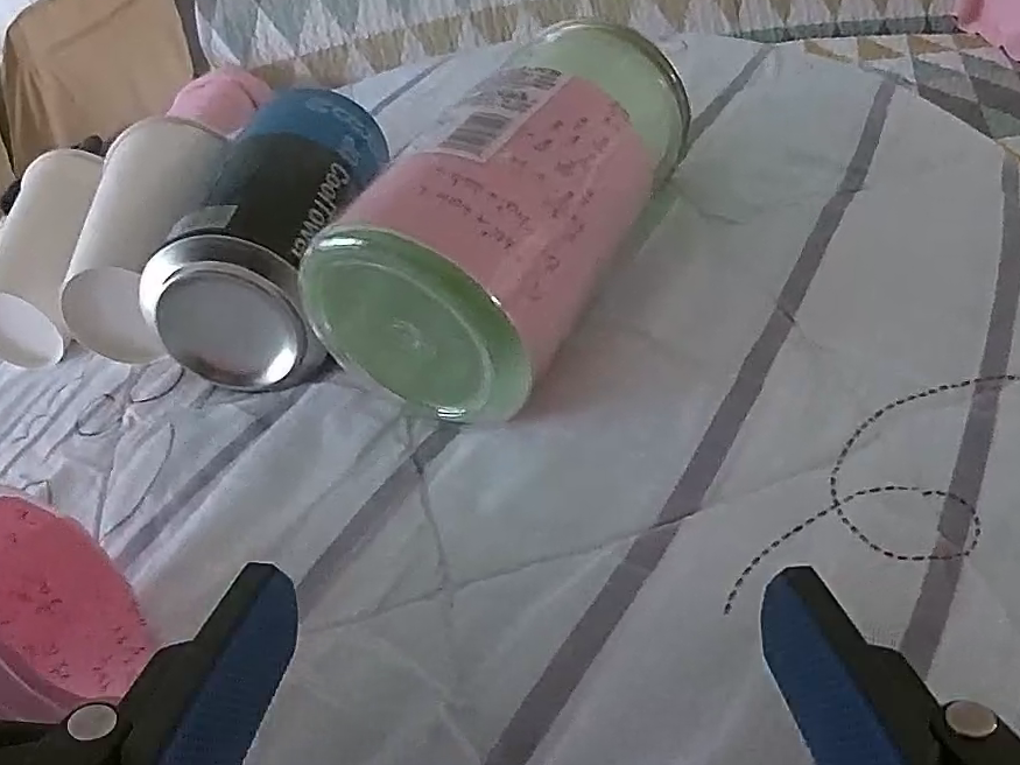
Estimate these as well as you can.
<question>If the pink cup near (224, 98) is handed over to where the pink-green canister sits, which way does it travel in the image, left or right?
A. left B. right</question>
<answer>B. right</answer>
<question>Considering only the pink-green canister and the pink cup, is the pink cup in the background or the foreground?
A. the background B. the foreground</question>
<answer>A. the background</answer>
<question>Would choosing the pink cup be an error if the request was for whichever of the pink cup and the pink-green canister is further right in the image?
A. no B. yes</question>
<answer>B. yes</answer>
<question>For a loop over y counting down from height-1 in top-left-origin pixel coordinates, which is reached first, the pink-green canister or the pink cup?
A. the pink-green canister B. the pink cup</question>
<answer>A. the pink-green canister</answer>
<question>If the only one of the pink-green canister and the pink cup left unmoved is the one nearest the lens, is the pink cup left unmoved?
A. no B. yes</question>
<answer>A. no</answer>
